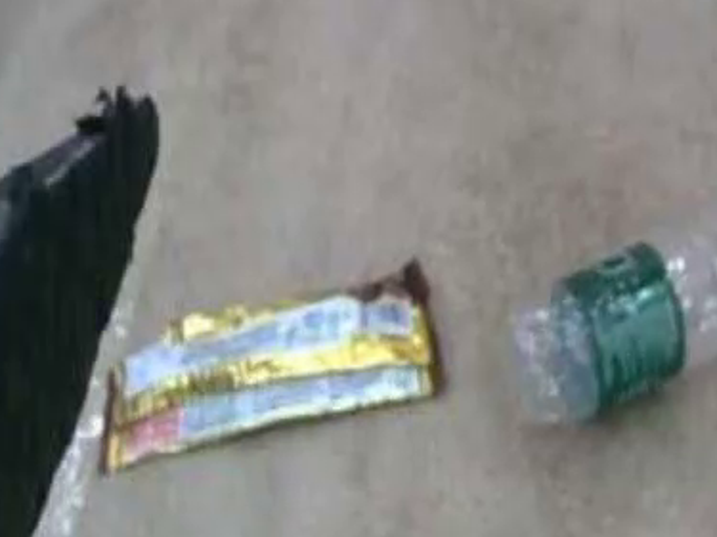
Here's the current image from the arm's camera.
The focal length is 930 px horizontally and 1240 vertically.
The estimated depth of the snack wrapper at x=230, y=373 from the camera is 559 millimeters.
The longest visible dimension of the snack wrapper at x=230, y=373 is 198 millimeters.
